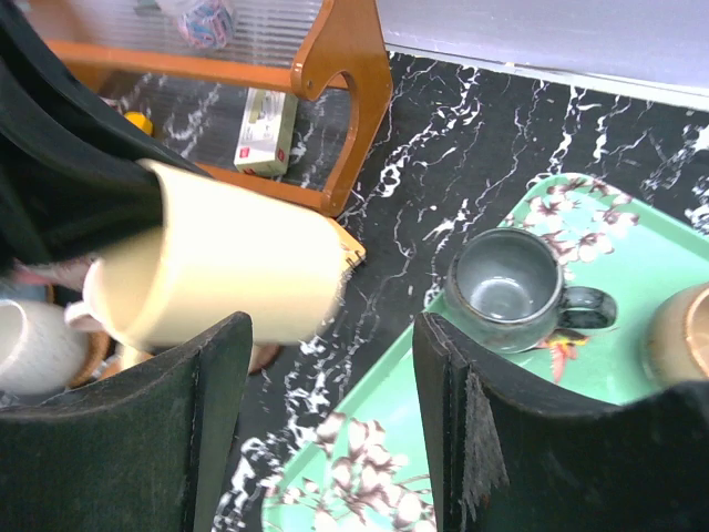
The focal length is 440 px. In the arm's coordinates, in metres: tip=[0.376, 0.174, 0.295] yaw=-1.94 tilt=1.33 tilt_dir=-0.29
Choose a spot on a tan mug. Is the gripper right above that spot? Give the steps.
Tan mug: at (233, 248)
Spot straight below the gripper: (425, 412)
Error right in the picture ≈ -0.047 m
Error up in the picture ≈ 0.039 m
Picture right, in the arm's axes = (cos(yaw), sin(yaw)) = (cos(-1.94), sin(-1.94)) = (-0.361, -0.933)
Picture up, in the arm's axes = (-sin(yaw), cos(yaw)) = (0.933, -0.361)
Move = error right × picture right + error up × picture up = -0.047 × (-0.361, -0.933) + 0.039 × (0.933, -0.361) = (0.053, 0.030) m
Goal = tip + move = (0.376, 0.174) + (0.053, 0.030) = (0.429, 0.204) m
Length of the move = √(0.053² + 0.030²) = 0.061 m
Lined up (within 0.02 m)? 0.061 ≥ 0.02, so no
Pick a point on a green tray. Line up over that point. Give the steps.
Green tray: at (360, 477)
Spot straight below the gripper: (425, 412)
Error right in the picture ≈ -0.061 m
Error up in the picture ≈ -0.051 m
Picture right, in the arm's axes = (cos(yaw), sin(yaw)) = (cos(-1.94), sin(-1.94)) = (-0.361, -0.933)
Picture up, in the arm's axes = (-sin(yaw), cos(yaw)) = (0.933, -0.361)
Move = error right × picture right + error up × picture up = -0.061 × (-0.361, -0.933) + (-0.051) × (0.933, -0.361) = (-0.026, 0.075) m
Goal = tip + move = (0.376, 0.174) + (-0.026, 0.075) = (0.350, 0.249) m
Length of the move = √((-0.026)² + 0.075²) = 0.079 m
Lined up already (within 0.02 m)? 0.079 ≥ 0.02, so no
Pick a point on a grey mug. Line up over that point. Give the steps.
Grey mug: at (507, 296)
Spot straight below the gripper: (425, 412)
Error right in the picture ≈ 0.084 m
Error up in the picture ≈ 0.098 m
Picture right, in the arm's axes = (cos(yaw), sin(yaw)) = (cos(-1.94), sin(-1.94)) = (-0.361, -0.933)
Picture up, in the arm's axes = (-sin(yaw), cos(yaw)) = (0.933, -0.361)
Move = error right × picture right + error up × picture up = 0.084 × (-0.361, -0.933) + 0.098 × (0.933, -0.361) = (0.061, -0.114) m
Goal = tip + move = (0.376, 0.174) + (0.061, -0.114) = (0.437, 0.060) m
Length of the move = √(0.061² + (-0.114)²) = 0.129 m
Lined up already (within 0.02 m)? 0.129 ≥ 0.02, so no
